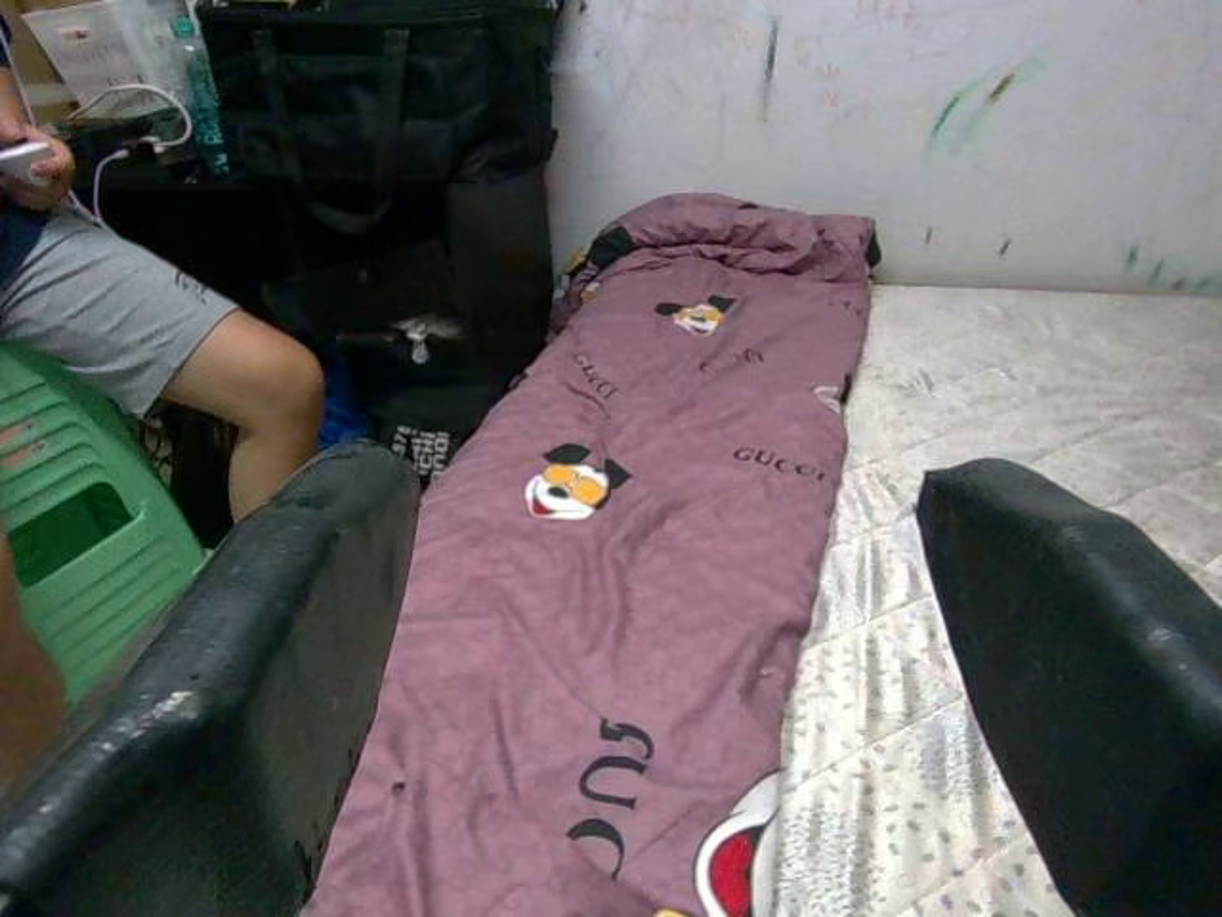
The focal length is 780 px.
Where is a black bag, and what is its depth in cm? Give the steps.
Location: (350, 96)
Endpoints: (222, 116), (550, 116)
Size in the image = 550 - 222 = 328 px
Actual size ≈ 45.6 cm
Depth = focal length · actual size / size in the image = 780 · 45.6 / 328 = 108.4 cm
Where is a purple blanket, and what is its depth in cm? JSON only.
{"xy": [621, 539], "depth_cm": 71.0}
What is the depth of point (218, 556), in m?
0.07
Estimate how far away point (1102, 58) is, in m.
1.10
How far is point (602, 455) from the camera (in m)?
0.84
